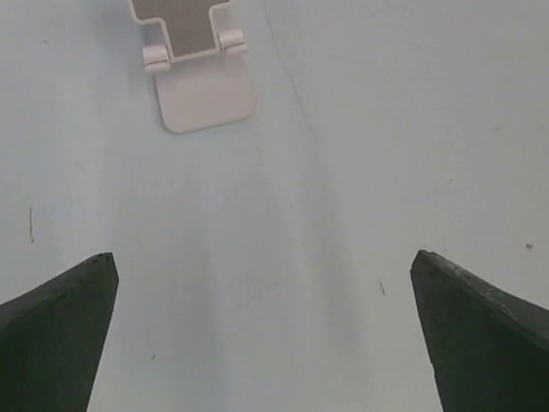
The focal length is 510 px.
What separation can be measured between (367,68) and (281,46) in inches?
2.68

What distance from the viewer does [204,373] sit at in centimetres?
32.3

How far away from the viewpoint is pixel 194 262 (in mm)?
343

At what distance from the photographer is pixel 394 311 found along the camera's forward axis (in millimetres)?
334

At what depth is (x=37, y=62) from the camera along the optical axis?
0.384 metres

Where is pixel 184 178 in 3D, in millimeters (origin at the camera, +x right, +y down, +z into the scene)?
(-63, -19, 359)

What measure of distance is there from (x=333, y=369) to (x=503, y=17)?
0.979ft

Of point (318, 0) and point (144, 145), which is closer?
point (144, 145)

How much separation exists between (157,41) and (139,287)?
0.530ft

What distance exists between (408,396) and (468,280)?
0.232 meters

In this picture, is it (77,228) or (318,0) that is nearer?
(77,228)

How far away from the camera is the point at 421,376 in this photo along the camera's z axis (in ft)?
1.062

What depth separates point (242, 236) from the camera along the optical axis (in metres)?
0.348

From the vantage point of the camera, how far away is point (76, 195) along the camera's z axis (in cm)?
35.5

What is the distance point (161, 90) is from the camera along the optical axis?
0.373m

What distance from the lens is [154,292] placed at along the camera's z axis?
1.105 ft

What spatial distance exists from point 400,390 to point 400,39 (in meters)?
0.254

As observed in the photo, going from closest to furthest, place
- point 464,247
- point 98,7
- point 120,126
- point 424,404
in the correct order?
point 424,404 → point 464,247 → point 120,126 → point 98,7

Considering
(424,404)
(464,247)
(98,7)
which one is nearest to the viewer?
(424,404)

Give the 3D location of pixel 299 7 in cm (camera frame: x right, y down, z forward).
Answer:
(2.0, -15.7, 39.9)

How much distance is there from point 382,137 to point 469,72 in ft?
0.291

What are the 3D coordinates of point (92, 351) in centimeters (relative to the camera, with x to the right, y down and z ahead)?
(-4.6, 3.7, 12.9)

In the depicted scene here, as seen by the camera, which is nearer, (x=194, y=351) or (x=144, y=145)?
(x=194, y=351)
